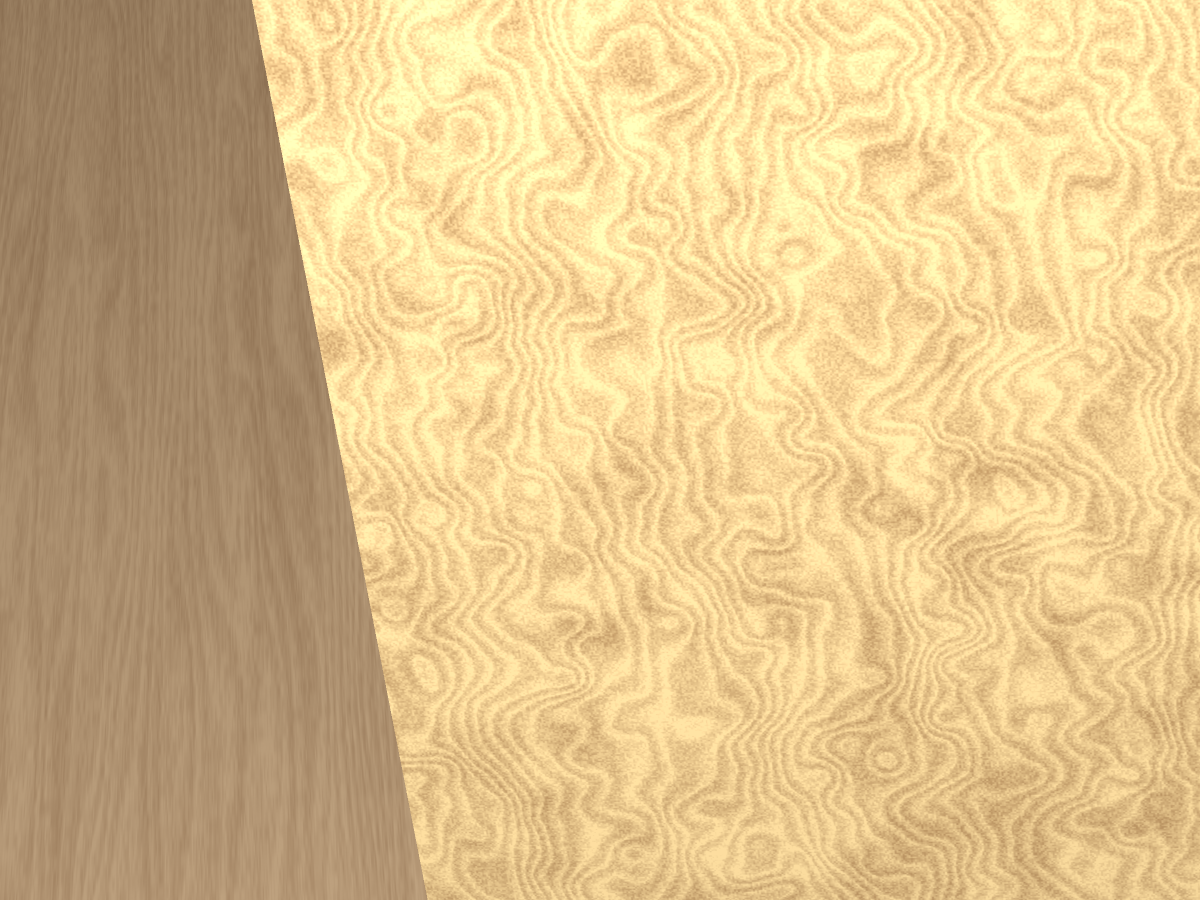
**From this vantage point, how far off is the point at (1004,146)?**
61.5 centimetres

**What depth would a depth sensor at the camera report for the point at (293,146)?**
62.9 centimetres

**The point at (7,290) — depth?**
139.4 centimetres

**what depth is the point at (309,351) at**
133.6 centimetres

